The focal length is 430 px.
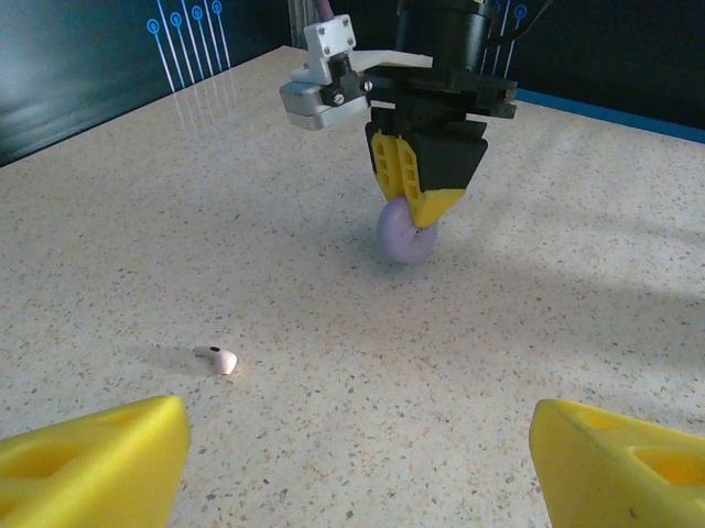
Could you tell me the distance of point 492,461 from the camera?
0.781 feet

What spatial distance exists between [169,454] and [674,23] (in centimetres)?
65.2

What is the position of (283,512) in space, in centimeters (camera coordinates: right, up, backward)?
(-3.6, -13.0, -22.2)

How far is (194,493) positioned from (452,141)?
0.249 metres

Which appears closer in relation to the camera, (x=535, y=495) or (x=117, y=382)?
(x=535, y=495)

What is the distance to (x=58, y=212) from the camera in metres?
0.410

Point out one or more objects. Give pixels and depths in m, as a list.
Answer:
- tabletop [552, 330]: 0.302 m
- pinkish earbud [224, 360]: 0.274 m

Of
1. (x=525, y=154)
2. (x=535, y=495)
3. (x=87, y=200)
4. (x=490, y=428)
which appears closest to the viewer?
(x=535, y=495)

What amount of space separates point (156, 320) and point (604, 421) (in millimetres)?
304

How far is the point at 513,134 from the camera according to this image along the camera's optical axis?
0.506 meters

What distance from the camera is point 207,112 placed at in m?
0.561

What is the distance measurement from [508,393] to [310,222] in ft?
0.720

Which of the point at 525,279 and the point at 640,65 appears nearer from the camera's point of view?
the point at 525,279

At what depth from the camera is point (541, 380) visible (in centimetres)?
27.4

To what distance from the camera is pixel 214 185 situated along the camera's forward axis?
0.439m

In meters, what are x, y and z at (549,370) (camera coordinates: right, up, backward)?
(0.129, -0.070, -0.279)

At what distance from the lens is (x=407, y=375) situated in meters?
0.278

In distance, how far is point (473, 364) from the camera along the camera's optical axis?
0.931 feet
